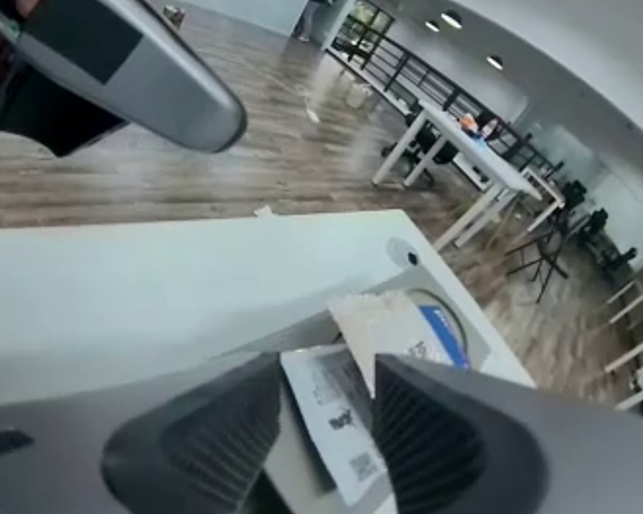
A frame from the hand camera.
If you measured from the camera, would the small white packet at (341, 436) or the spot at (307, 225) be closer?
small white packet at (341, 436)
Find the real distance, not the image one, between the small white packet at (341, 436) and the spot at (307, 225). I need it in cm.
26.1
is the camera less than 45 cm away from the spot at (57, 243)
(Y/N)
Y
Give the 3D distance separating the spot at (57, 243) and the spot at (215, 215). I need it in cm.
117.3
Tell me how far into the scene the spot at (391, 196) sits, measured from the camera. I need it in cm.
230.2
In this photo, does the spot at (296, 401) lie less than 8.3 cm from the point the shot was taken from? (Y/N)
N
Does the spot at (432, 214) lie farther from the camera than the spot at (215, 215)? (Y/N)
Y
